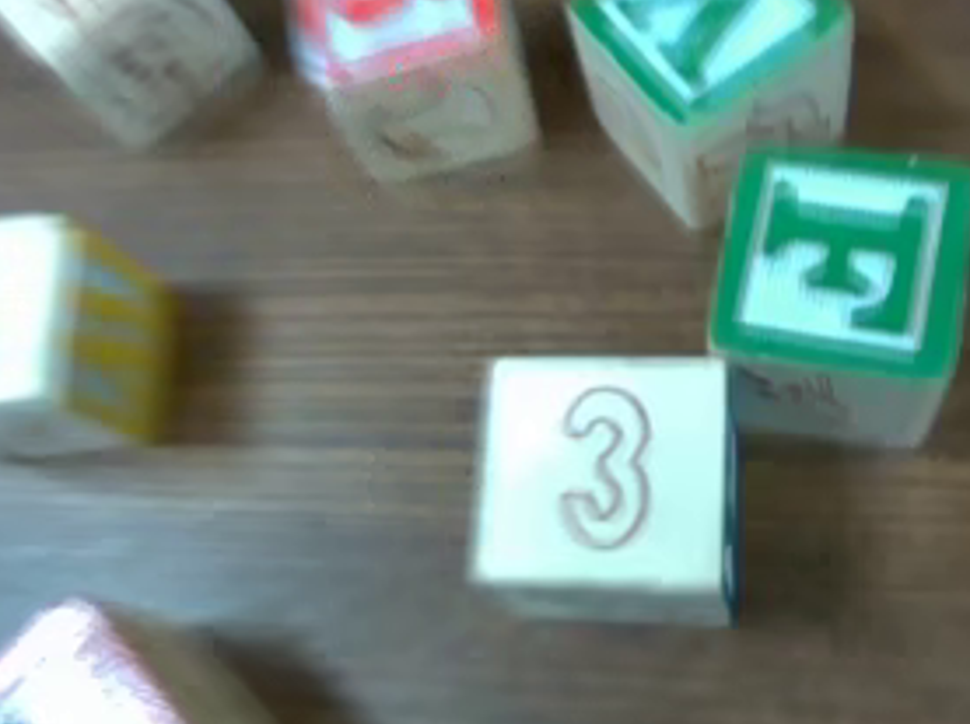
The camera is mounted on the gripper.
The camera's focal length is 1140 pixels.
- Test: the green-faced cube seen at (x=842, y=288) width greater than 2 inches?
- No
- How far is the pale cube seen at (x=404, y=26) located from the green-faced cube seen at (x=842, y=288), in inches? Reply in plain English.
- Roughly 3.1 inches in a straight line.
